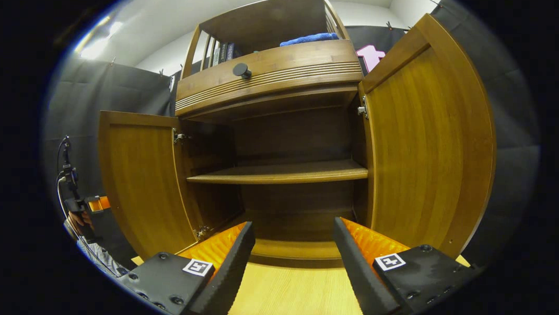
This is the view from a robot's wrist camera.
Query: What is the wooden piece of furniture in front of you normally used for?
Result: Storing household items
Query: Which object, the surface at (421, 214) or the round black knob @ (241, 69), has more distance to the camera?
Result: The round black knob @ (241, 69)
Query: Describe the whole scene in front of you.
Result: A wooden cabinet stands with both of its doors wide open, showing empty shelf space inside. Above the doors is a grooved panel with a dark round knob, and something blue lies on the level above that. Dark hangings surround the area, and two gripper fingers with orange parts and square markers reach in from the bottom.
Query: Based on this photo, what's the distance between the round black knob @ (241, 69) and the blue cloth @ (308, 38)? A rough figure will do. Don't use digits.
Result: Two hundred thirty millimetres
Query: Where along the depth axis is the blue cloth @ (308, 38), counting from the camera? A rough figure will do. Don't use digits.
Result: Three hundred sixty-nine millimetres
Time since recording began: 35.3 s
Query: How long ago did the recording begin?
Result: 35.3 seconds ago
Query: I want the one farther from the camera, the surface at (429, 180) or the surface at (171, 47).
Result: The surface at (171, 47)
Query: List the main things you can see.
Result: Wooden cabinet, gripper fingers, dark curtains, blue item, pink item
